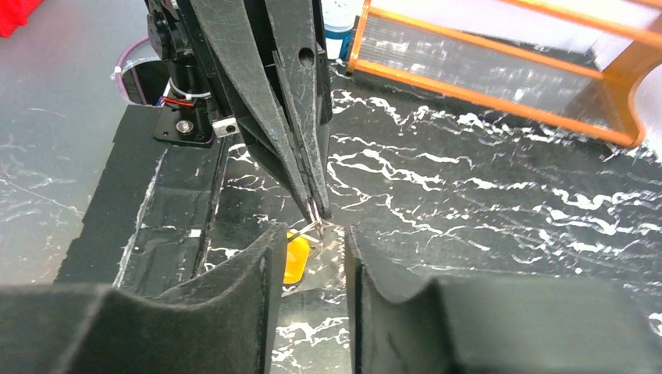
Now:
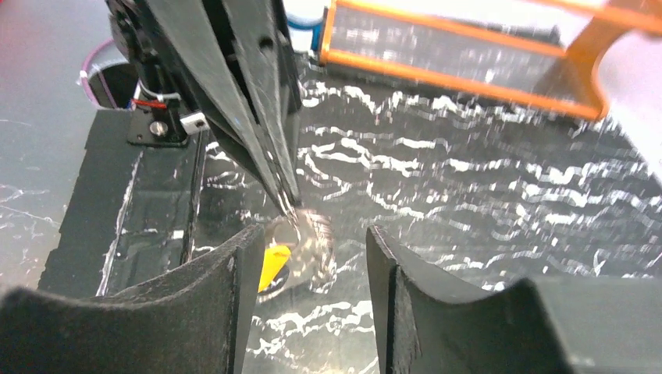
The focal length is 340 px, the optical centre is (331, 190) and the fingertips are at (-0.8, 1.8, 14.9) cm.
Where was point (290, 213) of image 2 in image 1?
[318, 224]
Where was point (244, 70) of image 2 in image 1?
[283, 80]
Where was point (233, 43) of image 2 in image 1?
[274, 53]
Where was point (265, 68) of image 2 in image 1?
[304, 80]
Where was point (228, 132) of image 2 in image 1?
[261, 139]
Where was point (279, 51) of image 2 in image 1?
[317, 62]
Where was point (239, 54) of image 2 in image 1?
[278, 64]
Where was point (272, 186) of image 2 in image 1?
[303, 196]
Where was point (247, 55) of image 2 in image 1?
[287, 65]
